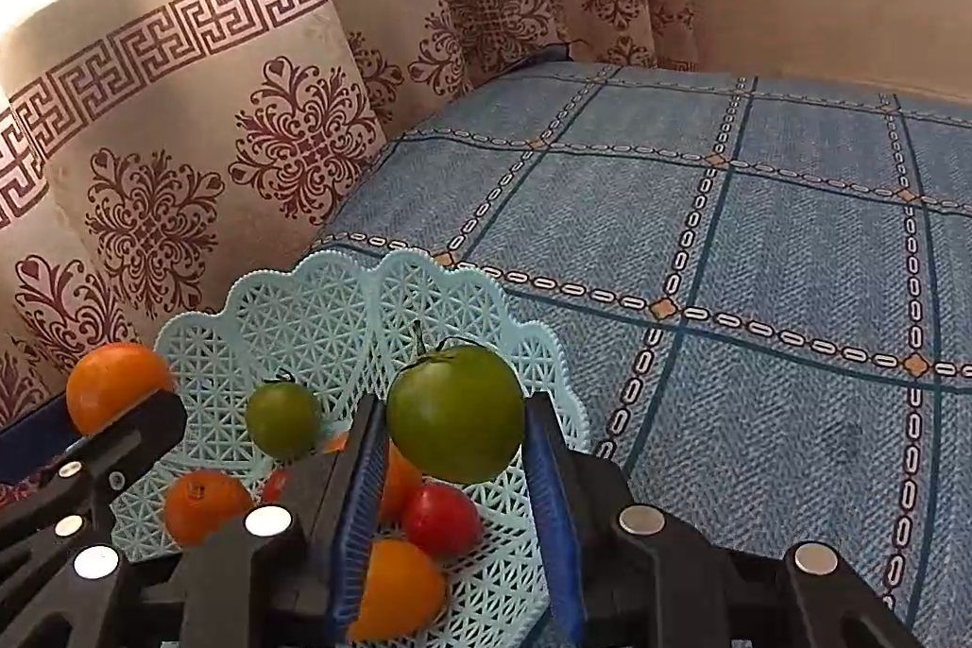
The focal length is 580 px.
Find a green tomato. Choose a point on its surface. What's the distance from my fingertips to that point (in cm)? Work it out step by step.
Where the fingertips would meet: pixel (459, 423), depth ≈ 12.9 cm
Green tomato: pixel (456, 415), depth ≈ 10.9 cm
Forward = object depth - fingertip depth = 10.9 - 12.9 = -2.0 cm
Right of the fingertips ≈ -0.1 cm
Down from the fingertips ≈ -0.7 cm
Total distance = √(forward² + right² + down²) = √((-2.0)² + (-0.1)² + (-0.7)²) = 2.1 cm
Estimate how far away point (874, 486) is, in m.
0.168
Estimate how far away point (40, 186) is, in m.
0.239
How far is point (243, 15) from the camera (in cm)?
35.5
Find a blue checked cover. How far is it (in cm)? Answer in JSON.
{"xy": [886, 320], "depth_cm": 21.9}
